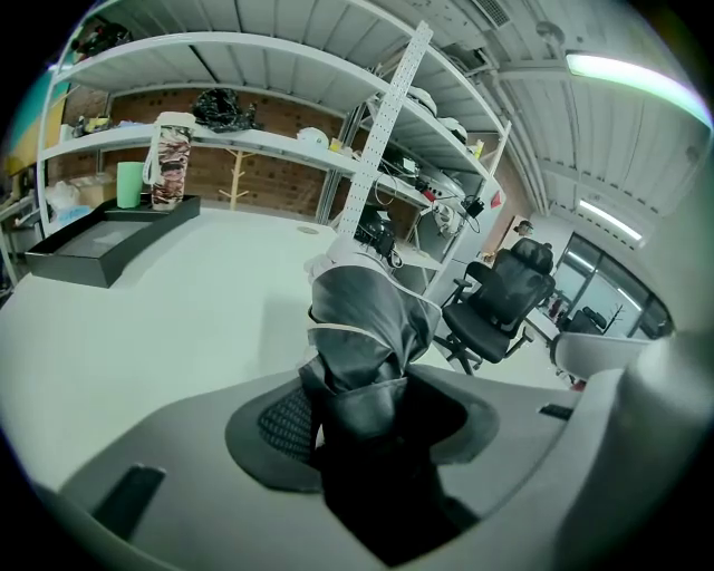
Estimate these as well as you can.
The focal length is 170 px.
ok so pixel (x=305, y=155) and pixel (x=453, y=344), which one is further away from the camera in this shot pixel (x=453, y=344)
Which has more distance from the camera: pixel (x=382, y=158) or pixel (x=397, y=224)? pixel (x=397, y=224)
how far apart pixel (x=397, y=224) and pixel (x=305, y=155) approximately 50.6in
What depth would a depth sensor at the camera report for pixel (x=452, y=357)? approximately 44.5in
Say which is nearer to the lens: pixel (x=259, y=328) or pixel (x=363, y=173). pixel (x=259, y=328)
